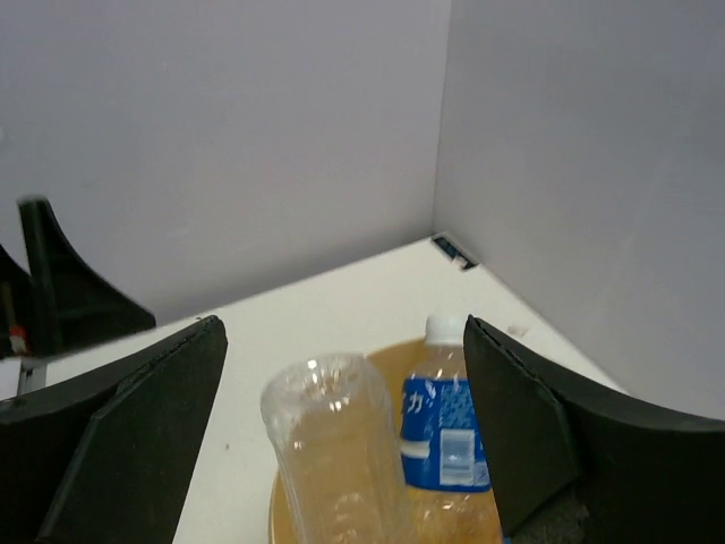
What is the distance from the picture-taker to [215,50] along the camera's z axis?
1.811 feet

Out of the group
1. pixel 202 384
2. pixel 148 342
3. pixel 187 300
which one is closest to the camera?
pixel 202 384

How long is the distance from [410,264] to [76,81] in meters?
0.545

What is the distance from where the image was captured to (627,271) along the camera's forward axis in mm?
528

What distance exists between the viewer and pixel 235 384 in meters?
0.605

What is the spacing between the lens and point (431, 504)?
0.289 m

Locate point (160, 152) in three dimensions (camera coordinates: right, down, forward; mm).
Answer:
(-271, -169, 589)

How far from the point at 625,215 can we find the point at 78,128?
25.92 inches

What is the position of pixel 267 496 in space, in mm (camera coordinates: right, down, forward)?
(-105, 242, 488)

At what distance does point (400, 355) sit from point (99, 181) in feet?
1.577

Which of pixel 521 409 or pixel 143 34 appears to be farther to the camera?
pixel 143 34

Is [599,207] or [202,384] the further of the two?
[599,207]

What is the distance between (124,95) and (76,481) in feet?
1.900

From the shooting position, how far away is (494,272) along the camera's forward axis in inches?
30.02

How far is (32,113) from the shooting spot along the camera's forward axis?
0.503 m

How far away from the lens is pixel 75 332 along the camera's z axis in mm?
292

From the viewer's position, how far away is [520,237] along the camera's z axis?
2.227 feet

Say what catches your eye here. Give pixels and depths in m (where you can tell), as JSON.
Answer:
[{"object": "blue-labelled bottle", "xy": [442, 436], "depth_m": 0.283}, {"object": "clear bottle", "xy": [334, 453]}]
